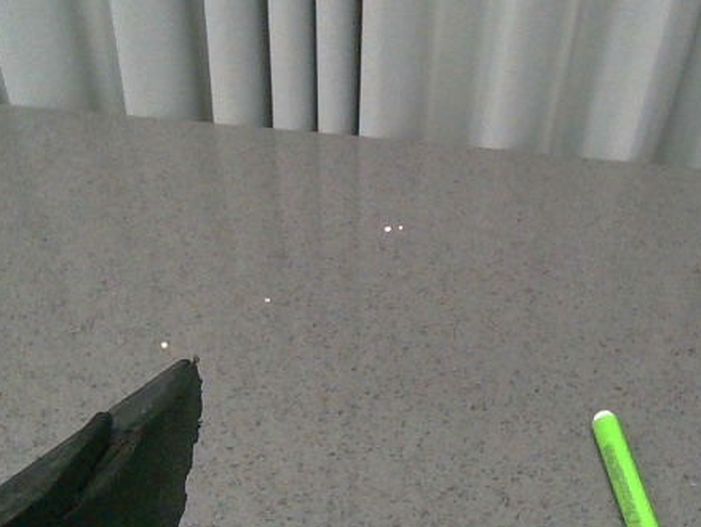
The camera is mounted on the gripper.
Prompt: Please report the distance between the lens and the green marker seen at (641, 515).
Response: Maybe 12.3 inches.

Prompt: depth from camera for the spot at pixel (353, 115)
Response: Looks like 27.8 inches.

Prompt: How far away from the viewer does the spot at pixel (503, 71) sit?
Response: 24.9 inches or so.

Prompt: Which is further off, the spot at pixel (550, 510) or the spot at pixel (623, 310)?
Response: My answer is the spot at pixel (623, 310).

